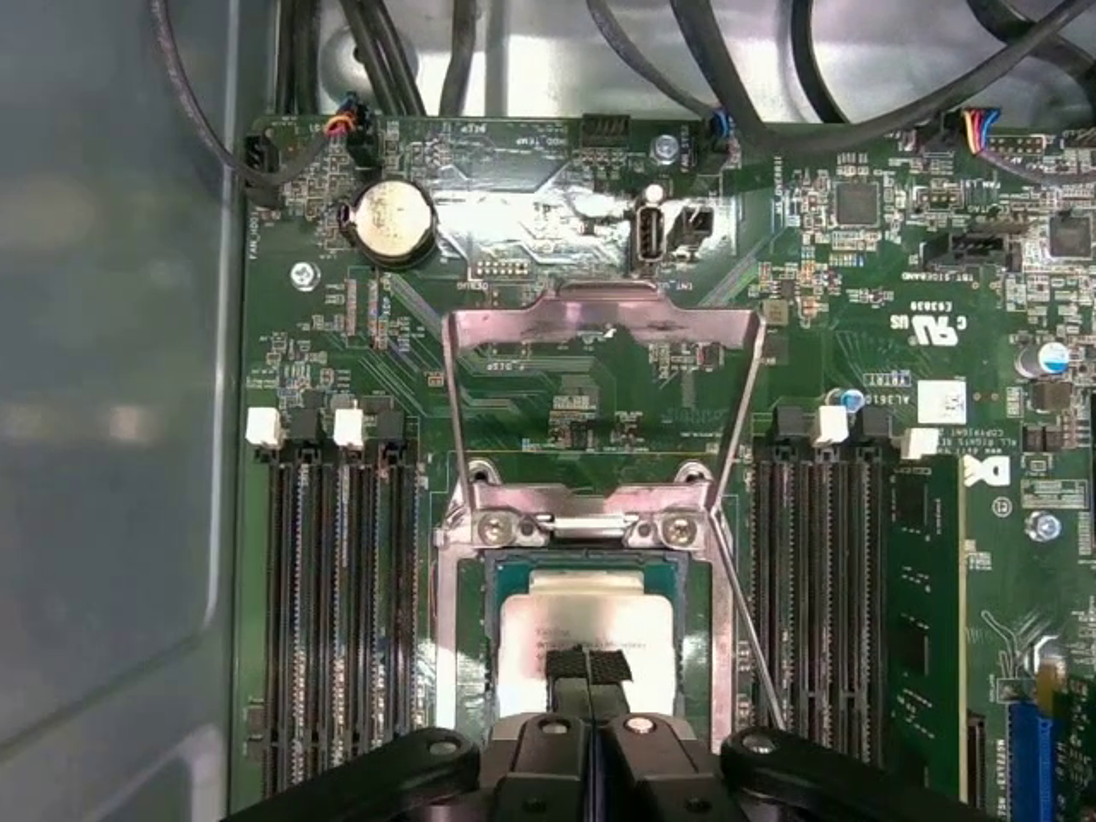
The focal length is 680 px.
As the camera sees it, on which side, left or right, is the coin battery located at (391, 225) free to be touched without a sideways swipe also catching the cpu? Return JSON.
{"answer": "left"}
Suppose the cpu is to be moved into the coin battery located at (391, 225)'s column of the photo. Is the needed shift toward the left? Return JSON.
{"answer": "yes"}
